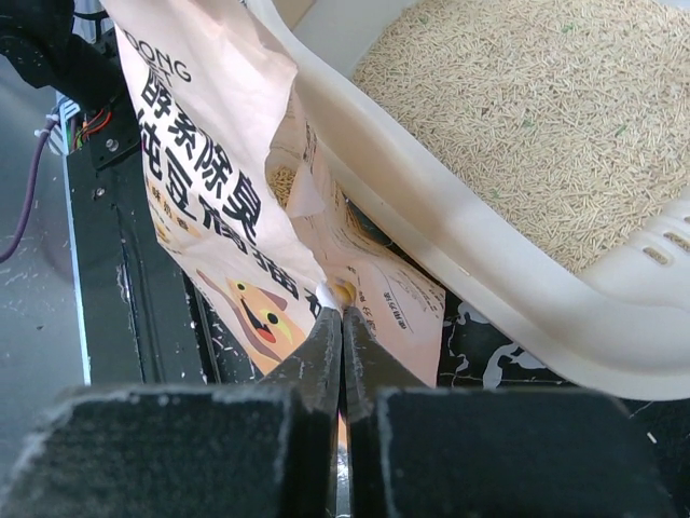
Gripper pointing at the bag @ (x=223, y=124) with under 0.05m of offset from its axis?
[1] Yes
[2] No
[2]
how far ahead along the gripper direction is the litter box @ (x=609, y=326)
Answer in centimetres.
1.6cm
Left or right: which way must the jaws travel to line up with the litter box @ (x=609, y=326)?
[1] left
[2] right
[2]
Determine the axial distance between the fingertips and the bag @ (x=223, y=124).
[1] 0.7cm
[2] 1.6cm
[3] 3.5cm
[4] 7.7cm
[3]
